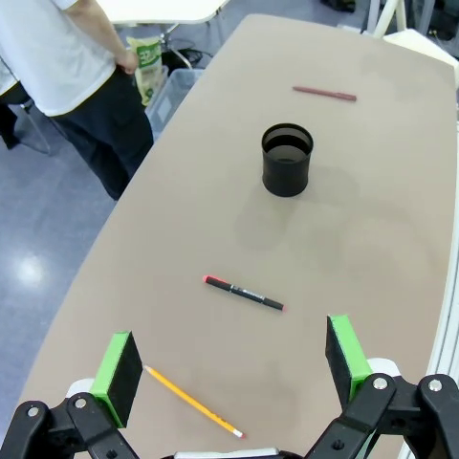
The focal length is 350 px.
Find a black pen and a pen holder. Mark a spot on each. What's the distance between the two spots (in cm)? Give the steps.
Black pen: at (213, 281), depth ≈ 54.1 cm
Pen holder: at (286, 142), depth ≈ 57.0 cm
Offset across the image ≈ 26.0 cm
Depth offset = 57.0 − 54.1 = 2.9 cm
Total distance = √(offset across the image² + depth offset²) = √(26.0² + 2.9²) = 26.2 cm
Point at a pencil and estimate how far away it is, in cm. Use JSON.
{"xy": [211, 415], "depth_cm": 45.7}
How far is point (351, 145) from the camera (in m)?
0.63
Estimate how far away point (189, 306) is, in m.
0.54
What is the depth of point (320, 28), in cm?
80.8
